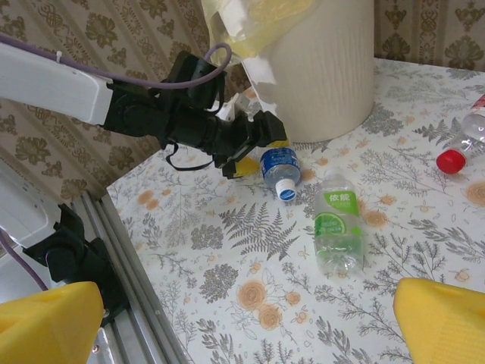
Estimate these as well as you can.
Operator: Which way should I push the green label at (342, 201) to get it closer to the red cap at (450, 161): right or left, from the camera's view?
Robot: right
Operator: Would moving the green label at (342, 201) leftward in the camera view bring it horizontally closer to the red cap at (450, 161)?
Robot: no
